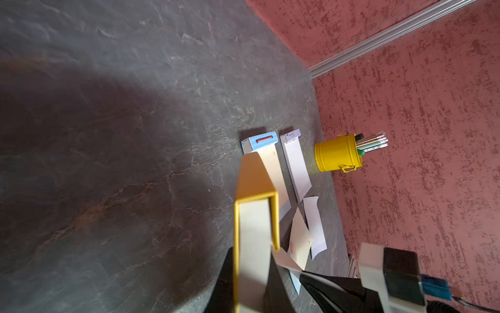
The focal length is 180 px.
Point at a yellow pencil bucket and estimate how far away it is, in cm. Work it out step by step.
Location: (336, 152)
Opposite edges: (333, 139), (341, 169)
Size in pixels = √((341 − 333)² + (169 − 139)²) = 31 px
Physical size ≈ 8.9 cm
Distance = focal length × physical size ÷ size in pixels = 180 × 8.9 ÷ 31 = 51.7 cm
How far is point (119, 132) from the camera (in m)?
0.146
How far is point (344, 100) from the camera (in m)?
0.715
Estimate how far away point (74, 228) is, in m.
0.116
